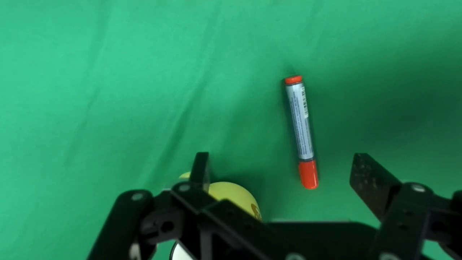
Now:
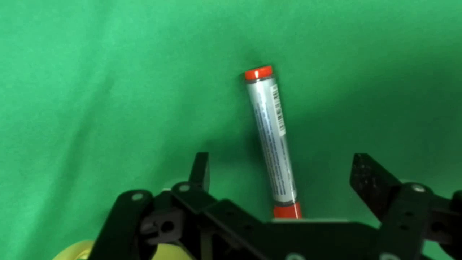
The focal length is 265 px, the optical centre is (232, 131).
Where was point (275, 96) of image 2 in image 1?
[302, 94]
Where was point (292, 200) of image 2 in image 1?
[311, 158]
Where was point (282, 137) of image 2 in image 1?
[306, 118]
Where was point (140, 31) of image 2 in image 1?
[224, 53]
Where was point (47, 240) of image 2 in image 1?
[161, 176]
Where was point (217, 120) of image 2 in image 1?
[266, 107]
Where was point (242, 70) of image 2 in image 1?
[283, 77]
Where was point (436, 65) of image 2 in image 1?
[411, 75]
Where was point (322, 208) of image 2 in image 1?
[331, 167]
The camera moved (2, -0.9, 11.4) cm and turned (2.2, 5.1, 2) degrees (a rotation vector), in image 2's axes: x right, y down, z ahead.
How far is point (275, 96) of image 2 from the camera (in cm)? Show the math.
Same point in image 1: (302, 94)
Lens distortion: small
With the camera's turn undone = (302, 94) rotated by (-2.2, -5.1, -2) degrees = (276, 103)
Disparity in y = 103 - 96 = 7 px, too small to triangulate
Estimated depth ≈ 15.9 cm
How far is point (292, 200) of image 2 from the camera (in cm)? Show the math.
Same point in image 1: (311, 158)
Lens distortion: small
With the camera's turn undone = (311, 158) rotated by (-2.2, -5.1, -2) degrees = (287, 165)
Disparity in y = 165 - 200 = -35 px
Pixels from centre = 165 - 131 = 34 px
Depth = (focal length · move down - pixels from centre · move ahead) / disparity = (265 · (-0.9) - 34 · 11.4) / (-35) = (-238.5 - 387.6) / (-35) = -626.1 / (-35) = 17.9 cm
